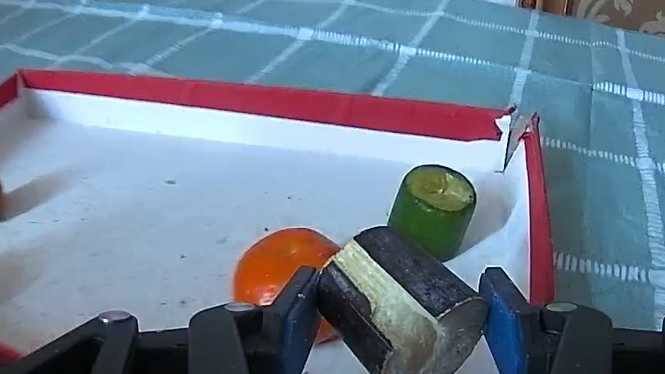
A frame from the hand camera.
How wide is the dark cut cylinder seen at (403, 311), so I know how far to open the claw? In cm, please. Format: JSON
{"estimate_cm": 3.9}
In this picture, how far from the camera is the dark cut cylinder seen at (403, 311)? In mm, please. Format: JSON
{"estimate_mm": 118}
